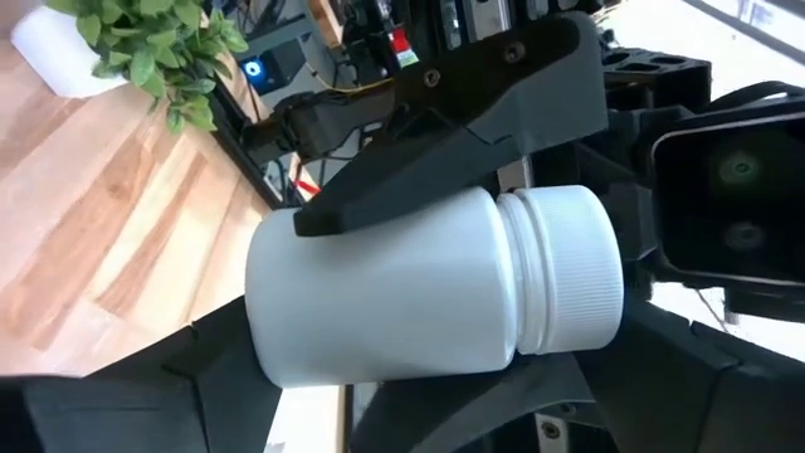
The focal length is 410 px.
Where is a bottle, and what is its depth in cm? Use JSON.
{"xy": [476, 281], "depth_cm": 6.9}
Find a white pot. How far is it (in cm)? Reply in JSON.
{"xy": [48, 42], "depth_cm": 30.3}
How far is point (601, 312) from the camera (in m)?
0.07
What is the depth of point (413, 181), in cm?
6.9
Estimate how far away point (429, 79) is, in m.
0.12
